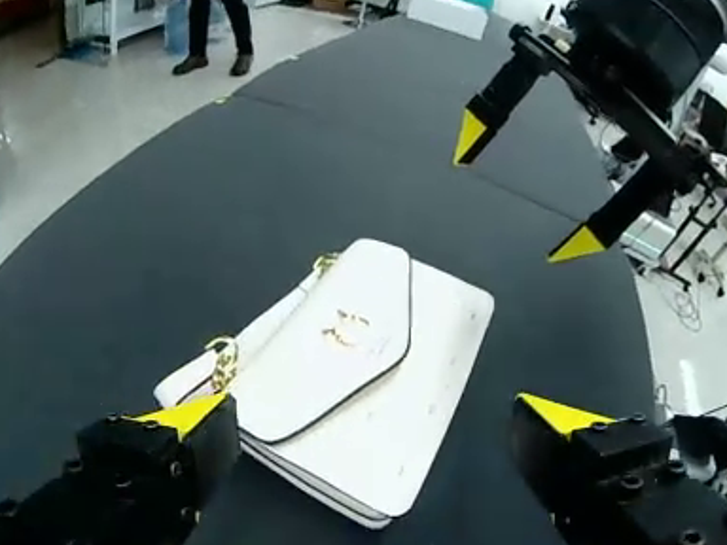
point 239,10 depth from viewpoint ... 2.270 meters
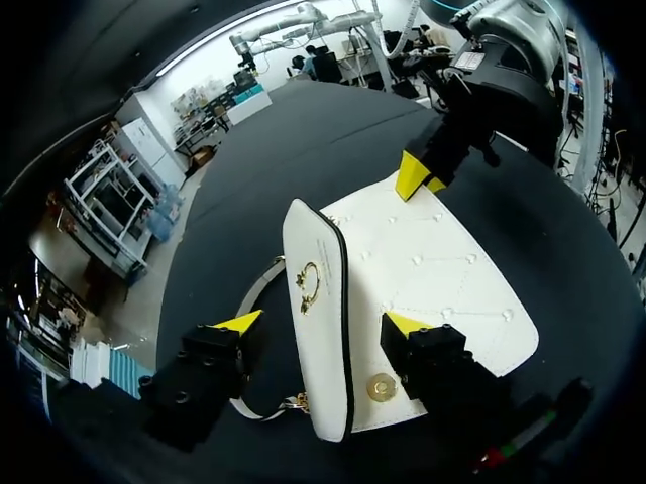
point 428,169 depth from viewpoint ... 0.157 meters
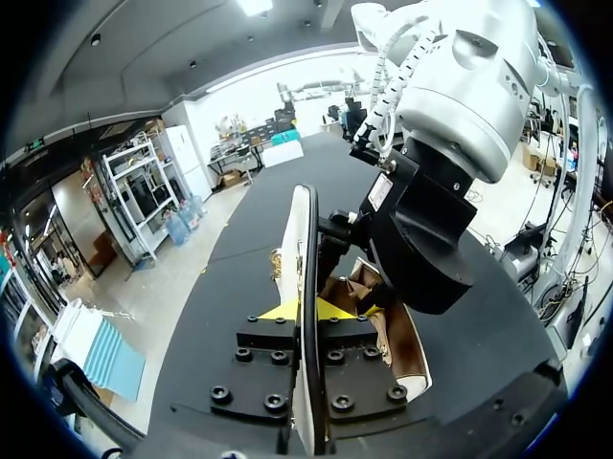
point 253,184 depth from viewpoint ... 1.189 meters
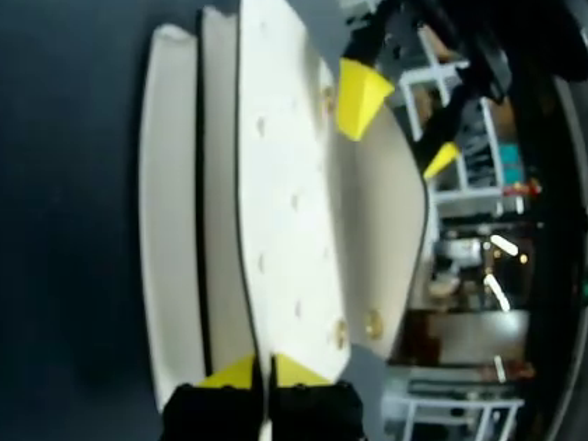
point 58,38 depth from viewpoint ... 0.077 meters
